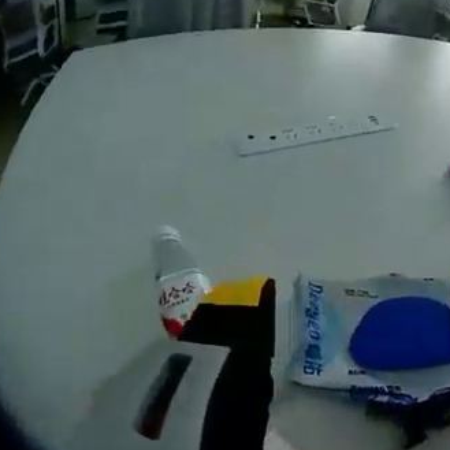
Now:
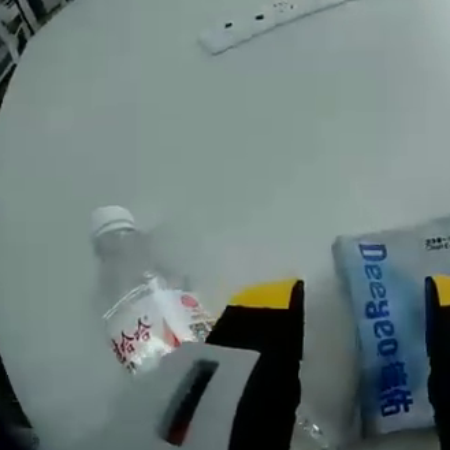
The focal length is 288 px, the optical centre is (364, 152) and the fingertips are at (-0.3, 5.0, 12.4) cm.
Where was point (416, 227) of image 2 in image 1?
[342, 281]
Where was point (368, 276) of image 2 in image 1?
[310, 297]
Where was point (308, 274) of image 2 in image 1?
[278, 279]
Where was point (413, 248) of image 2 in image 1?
[338, 292]
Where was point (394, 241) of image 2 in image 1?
[328, 285]
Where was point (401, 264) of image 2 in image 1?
[329, 298]
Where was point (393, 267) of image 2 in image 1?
[324, 298]
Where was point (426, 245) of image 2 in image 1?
[345, 292]
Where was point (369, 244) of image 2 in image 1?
[314, 283]
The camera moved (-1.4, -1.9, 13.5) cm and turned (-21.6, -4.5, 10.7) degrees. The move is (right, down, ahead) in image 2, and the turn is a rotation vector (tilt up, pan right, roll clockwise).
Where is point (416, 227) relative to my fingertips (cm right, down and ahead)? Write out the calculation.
Match in image 1: (342, 281)
Lens distortion: too large to triangulate
Estimated depth ≈ 15.0 cm
Right of the camera = (x − centre x) × depth ÷ focal length = (416 − 364) × 15.0 ÷ 288 = 2.7 cm
Down from the camera = (y − centre y) × depth ÷ focal length = (227 − 152) × 15.0 ÷ 288 = 3.9 cm
From the fingertips = (right, down, depth) − fingertips = (2.7, 3.9, 15.0) − (-0.3, 5.0, 12.4) = (3.0, -1.1, 2.6) cm
Between the fingers? no
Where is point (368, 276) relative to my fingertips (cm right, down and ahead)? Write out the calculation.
Match in image 1: (310, 297)
Lens distortion: too large to triangulate
Estimated depth ≈ 12.7 cm
Right of the camera ≈ 0.2 cm
Down from the camera ≈ 5.8 cm
From the fingertips = (right, down, depth) − fingertips = (0.2, 5.8, 12.7) − (-0.3, 5.0, 12.4) = (0.5, 0.8, 0.3) cm
Between the fingers? yes
